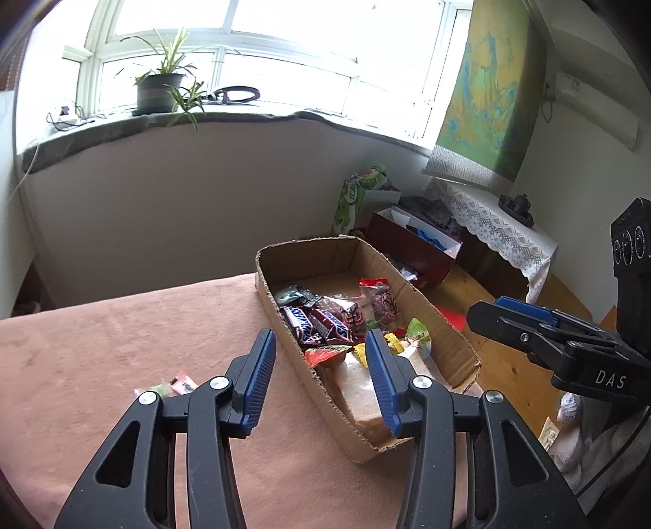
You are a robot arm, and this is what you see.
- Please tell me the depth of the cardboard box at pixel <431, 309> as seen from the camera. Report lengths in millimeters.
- Approximately 281 mm.
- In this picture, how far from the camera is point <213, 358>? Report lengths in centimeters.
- Approximately 23.9 cm.
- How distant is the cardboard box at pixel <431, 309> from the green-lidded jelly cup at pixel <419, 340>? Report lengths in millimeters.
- Approximately 42 mm.
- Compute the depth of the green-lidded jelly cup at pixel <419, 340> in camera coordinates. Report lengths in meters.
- Approximately 0.264 m.
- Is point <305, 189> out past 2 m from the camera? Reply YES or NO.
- NO.
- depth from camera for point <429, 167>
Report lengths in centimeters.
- Approximately 98.5 cm.
